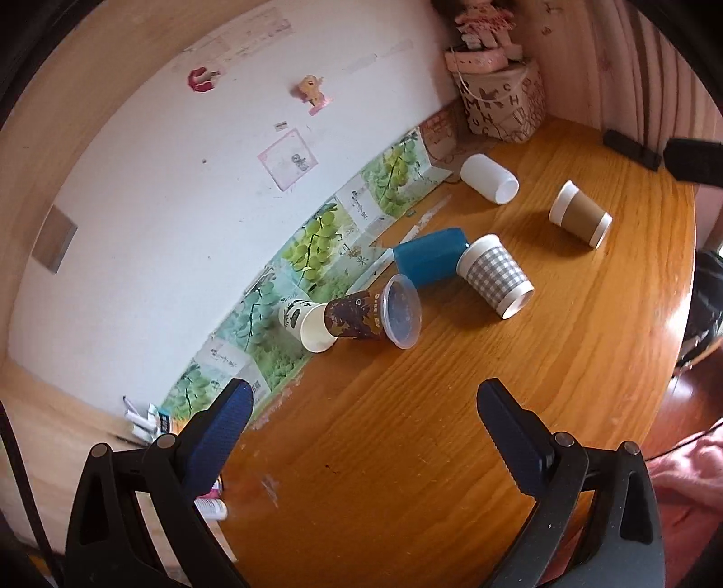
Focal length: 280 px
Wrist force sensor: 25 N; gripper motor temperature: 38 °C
<question>For this image, determine the depth of the point at column 468, row 180. Use a full sentence.</question>
<answer>The camera is separated from the point at column 468, row 180 by 16.3 inches.</answer>
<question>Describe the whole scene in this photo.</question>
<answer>Several cups lie on their sides on a shiny wooden desk, seen from above a black gripper. The wall behind is white, with a strip of green leafy paper along its base and a few stickers higher up. A doll sits on a patterned container in the far corner, near a pink curtain.</answer>
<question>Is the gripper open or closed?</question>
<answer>The gripper is open, with its two fingers spread well apart.</answer>
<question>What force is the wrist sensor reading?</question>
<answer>25 N</answer>
<question>What's the depth to the point at column 231, row 393? Use a full sentence.</question>
<answer>The point at column 231, row 393 appears at a camera distance of 3.7 inches.</answer>
